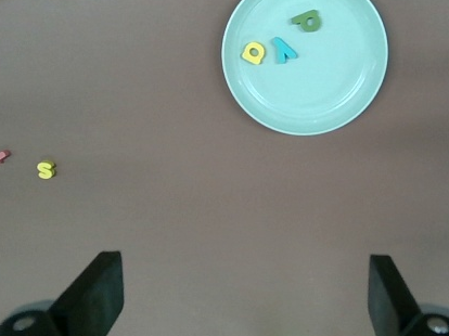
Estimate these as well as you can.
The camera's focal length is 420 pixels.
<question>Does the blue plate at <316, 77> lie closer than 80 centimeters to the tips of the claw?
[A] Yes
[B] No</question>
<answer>A</answer>
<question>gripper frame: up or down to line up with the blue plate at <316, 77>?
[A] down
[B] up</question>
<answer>B</answer>
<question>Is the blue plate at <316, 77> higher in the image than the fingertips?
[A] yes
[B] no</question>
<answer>A</answer>
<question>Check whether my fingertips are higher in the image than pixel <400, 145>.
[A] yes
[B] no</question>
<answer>B</answer>
